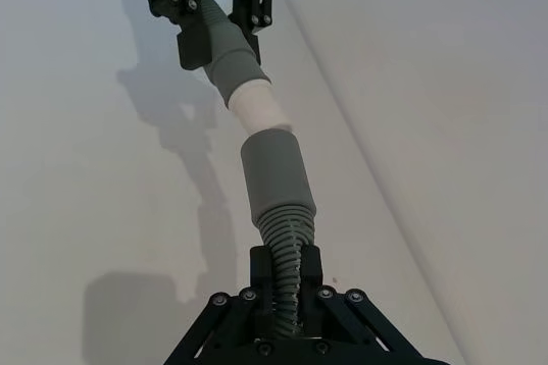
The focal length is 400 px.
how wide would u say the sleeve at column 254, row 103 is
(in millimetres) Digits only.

20

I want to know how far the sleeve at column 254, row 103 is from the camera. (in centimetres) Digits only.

18.9

